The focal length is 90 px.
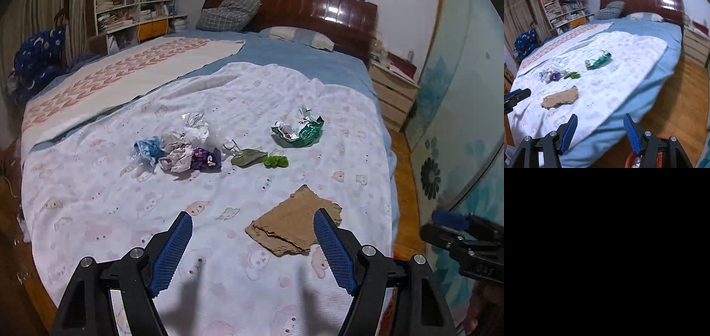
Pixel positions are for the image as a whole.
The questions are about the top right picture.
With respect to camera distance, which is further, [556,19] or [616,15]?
[556,19]

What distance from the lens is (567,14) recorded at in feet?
5.693

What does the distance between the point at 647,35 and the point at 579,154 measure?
700mm

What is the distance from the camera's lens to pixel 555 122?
16.8cm

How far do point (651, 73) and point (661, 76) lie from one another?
0.038 metres

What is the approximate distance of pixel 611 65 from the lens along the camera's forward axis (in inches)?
12.82

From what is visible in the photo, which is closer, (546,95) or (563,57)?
(546,95)

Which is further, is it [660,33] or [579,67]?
[660,33]

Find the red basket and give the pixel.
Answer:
(630,165)

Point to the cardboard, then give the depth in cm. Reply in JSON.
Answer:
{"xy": [561, 99], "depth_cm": 21.9}

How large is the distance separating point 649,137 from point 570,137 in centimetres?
7.8

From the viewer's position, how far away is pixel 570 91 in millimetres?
247

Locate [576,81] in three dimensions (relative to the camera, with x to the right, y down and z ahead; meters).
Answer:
(-0.101, -0.010, 0.297)

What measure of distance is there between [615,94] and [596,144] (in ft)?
0.387

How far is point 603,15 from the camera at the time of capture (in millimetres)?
1434

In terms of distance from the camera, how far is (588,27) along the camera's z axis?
3.871ft

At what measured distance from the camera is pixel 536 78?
0.386 m

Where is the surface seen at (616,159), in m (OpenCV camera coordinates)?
(0.077, 0.491, 0.474)

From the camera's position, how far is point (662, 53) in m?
0.338
